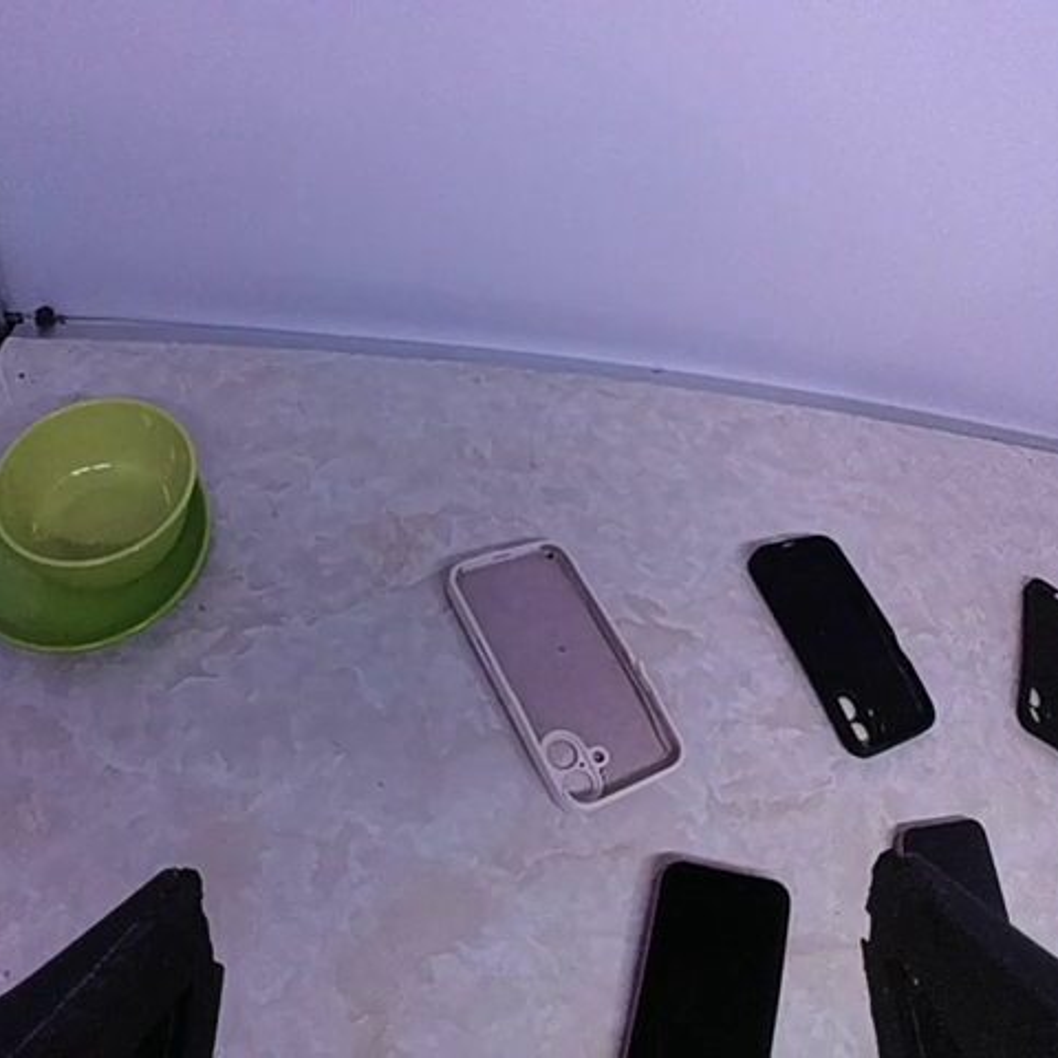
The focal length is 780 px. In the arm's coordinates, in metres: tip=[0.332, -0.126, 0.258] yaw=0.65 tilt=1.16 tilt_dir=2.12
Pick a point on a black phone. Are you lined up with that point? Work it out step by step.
Black phone: at (876, 704)
Spot straight below the gripper: (399, 1022)
Error right in the image ≈ 0.272 m
Error up in the image ≈ 0.174 m
Image right, in the arm's axes = (cos(yaw), sin(yaw)) = (cos(0.65), sin(0.65)) = (0.796, 0.605)
Image up, in the arm's axes = (-sin(yaw), cos(yaw)) = (-0.605, 0.796)
Move = error right * image right + error up * image up = 0.272 * (0.796, 0.605) + 0.174 * (-0.605, 0.796) = (0.111, 0.303) m
Target = tip + move = (0.332, -0.126) + (0.111, 0.303) = (0.443, 0.177) m
Distance to move = sqrt(0.111^2 + 0.303^2) = 0.323 m
Lined up (within 0.02 m)? 0.323 >= 0.02, so no
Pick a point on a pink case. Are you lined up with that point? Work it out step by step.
Pink case: at (583, 706)
Spot straight below the gripper: (399, 1022)
Error right in the image ≈ 0.085 m
Error up in the image ≈ 0.163 m
Image right, in the arm's axes = (cos(yaw), sin(yaw)) = (cos(0.65), sin(0.65)) = (0.796, 0.605)
Image up, in the arm's axes = (-sin(yaw), cos(yaw)) = (-0.605, 0.796)
Move = error right * image right + error up * image up = 0.085 * (0.796, 0.605) + 0.163 * (-0.605, 0.796) = (-0.031, 0.181) m
Target = tip + move = (0.332, -0.126) + (-0.031, 0.181) = (0.301, 0.055) m
Distance to move = sqrt((-0.031)^2 + 0.181^2) = 0.184 m
Lined up (within 0.02 m)? 0.184 >= 0.02, so no
